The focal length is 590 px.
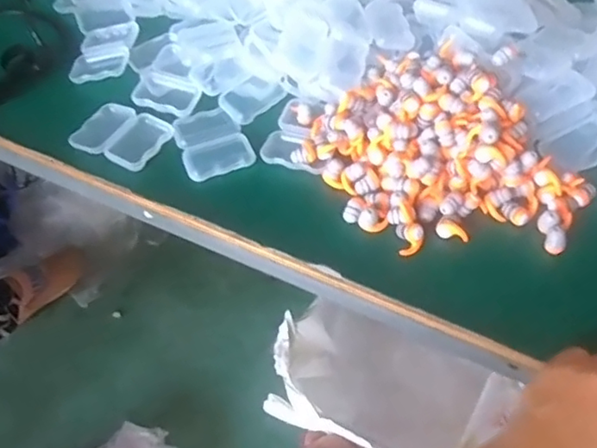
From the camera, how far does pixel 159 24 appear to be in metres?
0.596

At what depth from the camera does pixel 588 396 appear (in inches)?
11.74

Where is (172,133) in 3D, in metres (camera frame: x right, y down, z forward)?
(-0.107, -0.077, 0.506)

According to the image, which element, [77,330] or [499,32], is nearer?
[499,32]

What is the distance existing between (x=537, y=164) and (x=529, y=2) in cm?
17.3

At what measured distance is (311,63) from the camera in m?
0.505

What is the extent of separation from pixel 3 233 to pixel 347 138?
110.8 cm

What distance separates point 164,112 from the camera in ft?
1.674

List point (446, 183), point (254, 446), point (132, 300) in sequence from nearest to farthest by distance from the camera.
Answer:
point (446, 183), point (254, 446), point (132, 300)

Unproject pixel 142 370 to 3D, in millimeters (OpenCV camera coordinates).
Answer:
(-308, 289, 1175)

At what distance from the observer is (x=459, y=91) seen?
451mm

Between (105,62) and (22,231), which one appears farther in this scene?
(22,231)

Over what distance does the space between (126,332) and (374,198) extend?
0.897 m

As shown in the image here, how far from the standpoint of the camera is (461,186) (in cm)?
43.5

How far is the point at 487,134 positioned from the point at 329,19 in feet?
0.601

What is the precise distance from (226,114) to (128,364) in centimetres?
80.8

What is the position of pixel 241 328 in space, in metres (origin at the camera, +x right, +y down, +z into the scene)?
(-0.118, 0.219, 1.241)

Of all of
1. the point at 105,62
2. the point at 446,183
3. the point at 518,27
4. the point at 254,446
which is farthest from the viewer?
the point at 254,446

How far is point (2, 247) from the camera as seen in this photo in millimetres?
1312

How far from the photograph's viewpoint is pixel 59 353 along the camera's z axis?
45.11 inches

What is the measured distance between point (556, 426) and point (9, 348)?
1107 mm

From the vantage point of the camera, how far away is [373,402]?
33.53 inches

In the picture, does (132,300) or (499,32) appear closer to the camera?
(499,32)
